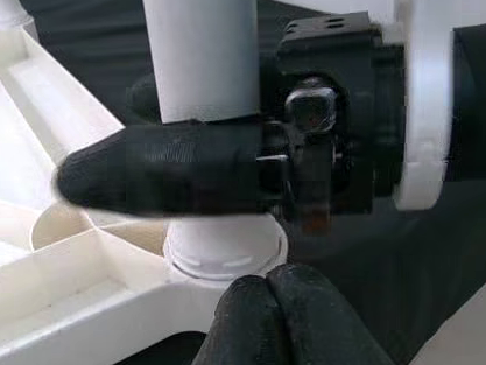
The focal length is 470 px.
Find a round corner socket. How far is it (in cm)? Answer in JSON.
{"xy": [223, 245], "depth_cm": 15.3}
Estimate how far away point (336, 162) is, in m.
0.124
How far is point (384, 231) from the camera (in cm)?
22.8
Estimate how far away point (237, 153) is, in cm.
12.2
